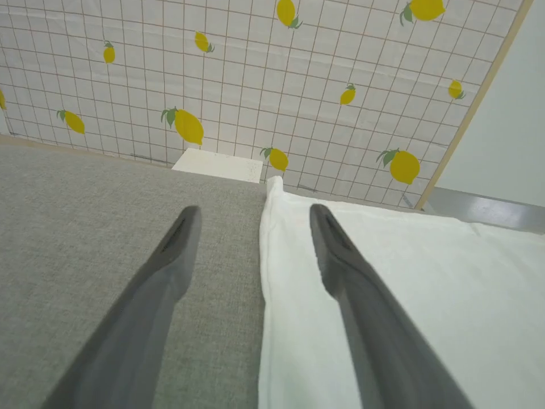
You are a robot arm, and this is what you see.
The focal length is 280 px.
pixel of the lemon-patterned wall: column 234, row 74
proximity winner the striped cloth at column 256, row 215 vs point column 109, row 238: can't see any striped cloth
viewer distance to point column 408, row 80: 66cm
